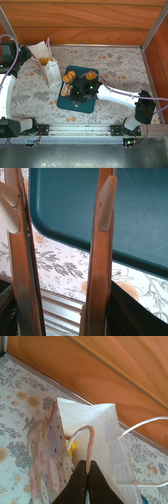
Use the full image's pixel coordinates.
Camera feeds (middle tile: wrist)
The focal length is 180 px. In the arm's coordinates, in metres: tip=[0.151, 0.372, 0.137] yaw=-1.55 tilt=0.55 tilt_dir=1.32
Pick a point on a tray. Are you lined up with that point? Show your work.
Tray: at (152, 188)
Spot straight below the gripper: (62, 289)
Offset right in the picture: about 0.029 m
Offset up in the picture: about 0.044 m
Picture right, in the arm's axes = (cos(yaw), sin(yaw)) = (cos(-1.55), sin(-1.55)) = (0.021, -1.000)
Picture up, in the arm's axes = (-sin(yaw), cos(yaw)) = (1.000, 0.021)
Move = offset right * picture right + offset up * picture up = 0.029 * (0.021, -1.000) + 0.044 * (1.000, 0.021) = (0.045, -0.028) m
Target = tip + move = (0.151, 0.372) + (0.045, -0.028) = (0.196, 0.344) m
Distance to move = sqrt(0.045^2 + (-0.028)^2) = 0.053 m
Lined up (within 0.02 m)? 0.053 >= 0.02, so no
